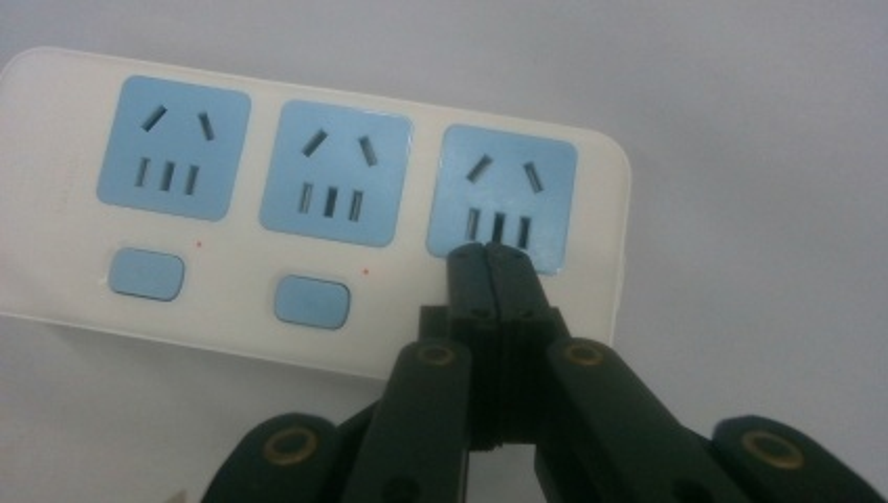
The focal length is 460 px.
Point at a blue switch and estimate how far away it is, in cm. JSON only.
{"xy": [145, 277], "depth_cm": 11.1}
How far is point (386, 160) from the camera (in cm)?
11.4
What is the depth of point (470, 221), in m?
0.112
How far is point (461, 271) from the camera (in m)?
0.087
